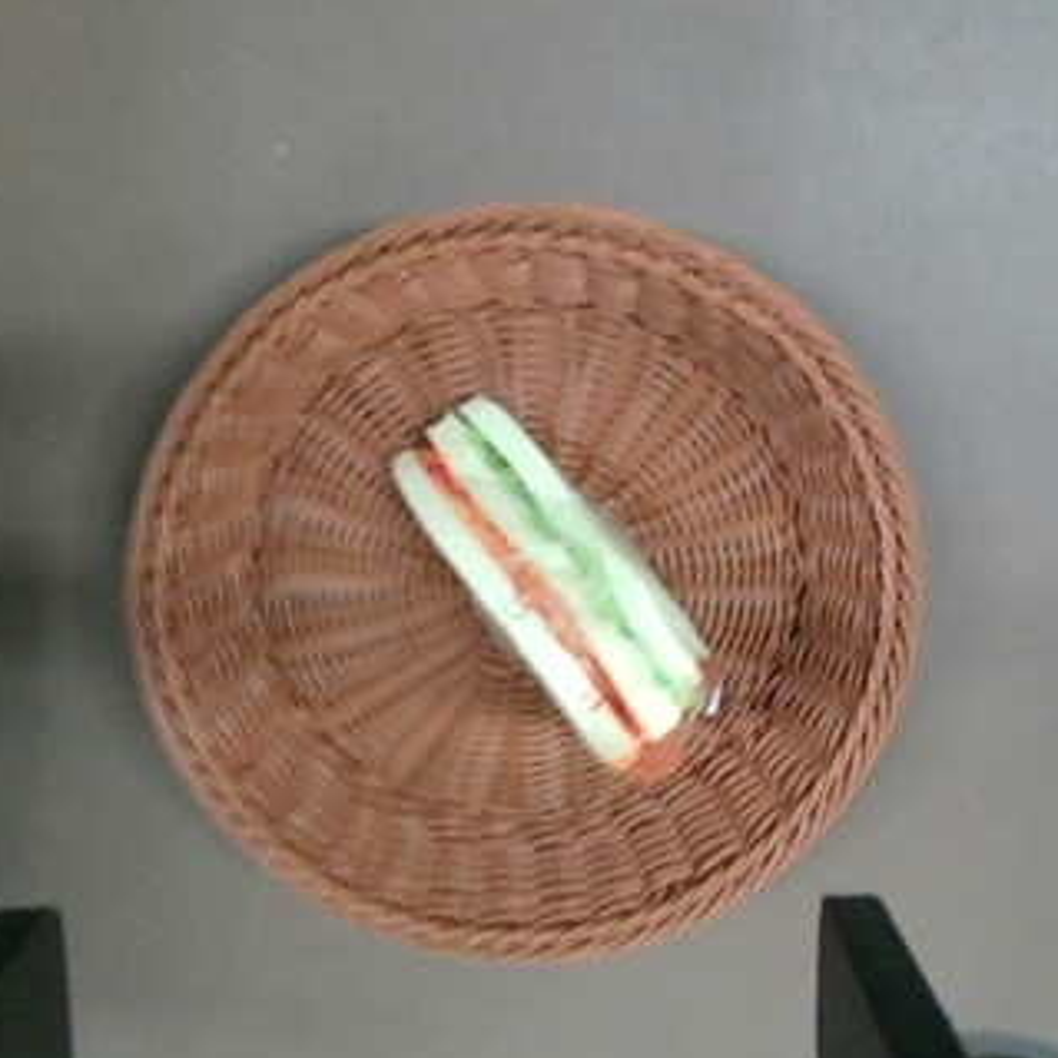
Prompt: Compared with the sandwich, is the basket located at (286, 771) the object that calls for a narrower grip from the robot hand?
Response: No.

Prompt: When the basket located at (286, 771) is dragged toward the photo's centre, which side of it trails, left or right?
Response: Left.

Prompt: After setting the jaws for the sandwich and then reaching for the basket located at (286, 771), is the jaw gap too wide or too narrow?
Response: Too narrow.

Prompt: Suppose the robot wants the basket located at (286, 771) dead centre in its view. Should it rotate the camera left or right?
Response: Left.

